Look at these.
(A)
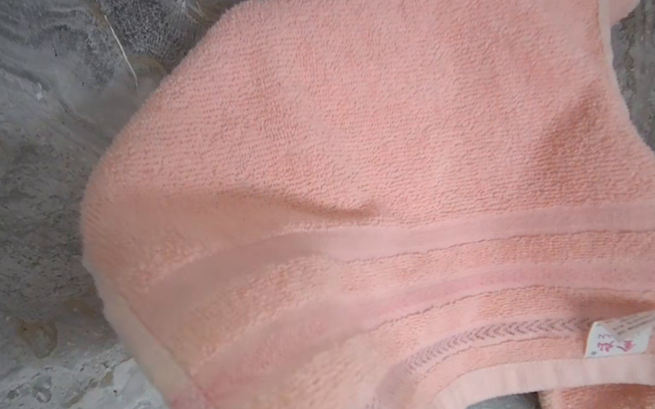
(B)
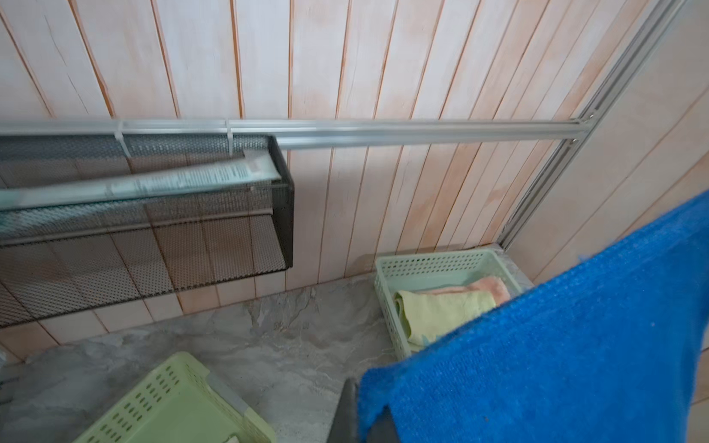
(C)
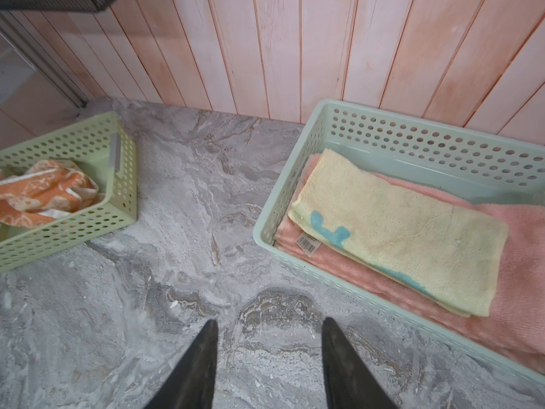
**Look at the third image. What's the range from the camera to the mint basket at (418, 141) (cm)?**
35.1 cm

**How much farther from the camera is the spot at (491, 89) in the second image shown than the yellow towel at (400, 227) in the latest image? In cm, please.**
23.2 cm

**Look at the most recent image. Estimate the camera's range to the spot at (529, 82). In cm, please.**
30.7 cm

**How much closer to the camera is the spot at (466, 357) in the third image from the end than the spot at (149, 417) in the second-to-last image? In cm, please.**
24.4 cm

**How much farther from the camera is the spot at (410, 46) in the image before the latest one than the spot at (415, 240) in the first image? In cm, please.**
23.0 cm

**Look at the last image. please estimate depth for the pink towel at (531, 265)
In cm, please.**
25.1 cm

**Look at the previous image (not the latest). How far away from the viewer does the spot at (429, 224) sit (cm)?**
74.3 cm

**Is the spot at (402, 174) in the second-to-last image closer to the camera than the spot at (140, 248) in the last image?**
No

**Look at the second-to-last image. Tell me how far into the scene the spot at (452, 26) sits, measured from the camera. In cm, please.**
43.8 cm

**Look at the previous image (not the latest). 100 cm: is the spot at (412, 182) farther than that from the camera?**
No

